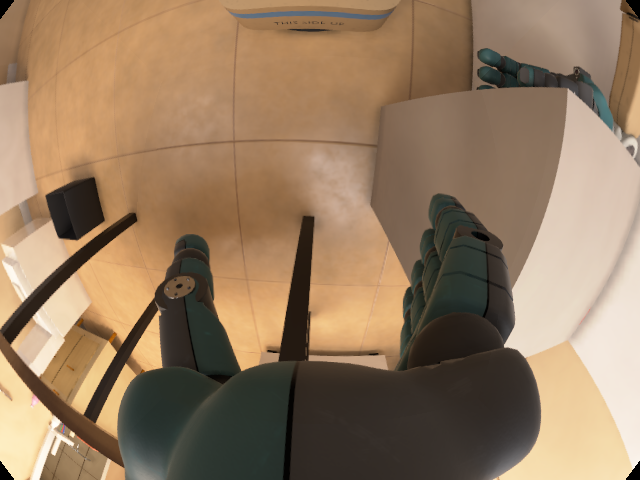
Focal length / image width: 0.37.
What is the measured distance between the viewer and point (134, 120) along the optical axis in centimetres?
66.1

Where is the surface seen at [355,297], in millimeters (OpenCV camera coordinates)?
(166, 269, 1066)

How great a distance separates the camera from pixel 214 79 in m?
0.62

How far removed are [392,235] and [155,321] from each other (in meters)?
1.54

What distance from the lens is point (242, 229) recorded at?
0.90 m

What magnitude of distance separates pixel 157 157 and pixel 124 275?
80.6cm

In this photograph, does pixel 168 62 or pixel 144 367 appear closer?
pixel 168 62

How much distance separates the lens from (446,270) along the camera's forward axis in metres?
0.07

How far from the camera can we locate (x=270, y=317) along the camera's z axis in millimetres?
1140

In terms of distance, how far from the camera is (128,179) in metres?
0.78

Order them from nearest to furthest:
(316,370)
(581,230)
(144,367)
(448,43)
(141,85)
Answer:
1. (316,370)
2. (581,230)
3. (448,43)
4. (141,85)
5. (144,367)

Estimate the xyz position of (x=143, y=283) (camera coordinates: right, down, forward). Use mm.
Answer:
(-1016, 250, 1066)

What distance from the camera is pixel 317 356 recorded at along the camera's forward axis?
1.22m

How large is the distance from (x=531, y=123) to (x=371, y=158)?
65.5cm

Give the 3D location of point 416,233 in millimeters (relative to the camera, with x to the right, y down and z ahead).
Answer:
(188, -13, 429)

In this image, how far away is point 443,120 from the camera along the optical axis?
0.31 metres

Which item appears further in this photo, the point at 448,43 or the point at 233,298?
the point at 233,298

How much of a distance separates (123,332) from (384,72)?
7.828 ft

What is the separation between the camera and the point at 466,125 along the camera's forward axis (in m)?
0.25

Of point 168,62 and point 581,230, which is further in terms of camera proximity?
point 168,62

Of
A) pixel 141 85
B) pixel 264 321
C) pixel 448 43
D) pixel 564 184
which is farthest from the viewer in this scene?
pixel 264 321

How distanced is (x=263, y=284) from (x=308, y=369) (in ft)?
3.44

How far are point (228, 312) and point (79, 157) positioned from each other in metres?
1.20
